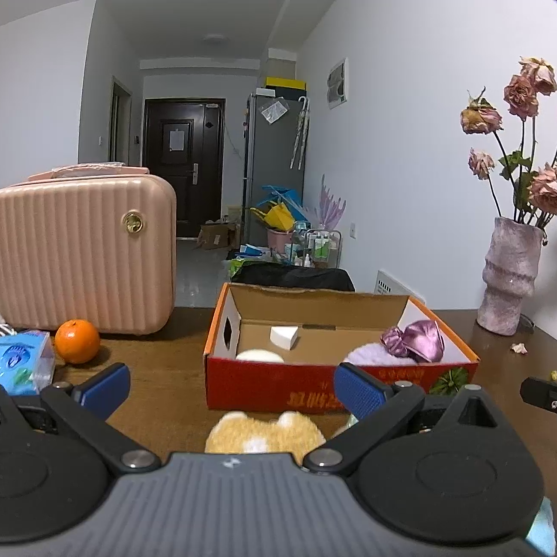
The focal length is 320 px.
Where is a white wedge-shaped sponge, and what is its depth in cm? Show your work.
Pixel: (284, 336)
Opposite edges: (270, 338), (297, 338)
Size in the image = 297 - 270 = 27 px
Physical size: about 4.1 cm
Depth = focal length * physical size / size in the image = 320 * 4.1 / 27 = 48.6 cm
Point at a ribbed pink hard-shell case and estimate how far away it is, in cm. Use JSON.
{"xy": [83, 253], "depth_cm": 40.8}
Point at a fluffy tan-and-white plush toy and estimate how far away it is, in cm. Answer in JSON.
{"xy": [264, 433], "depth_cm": 23.3}
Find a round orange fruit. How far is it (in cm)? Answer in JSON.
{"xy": [77, 342], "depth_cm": 37.5}
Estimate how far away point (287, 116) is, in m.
2.67
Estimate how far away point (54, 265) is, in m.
0.41
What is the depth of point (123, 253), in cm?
41.5
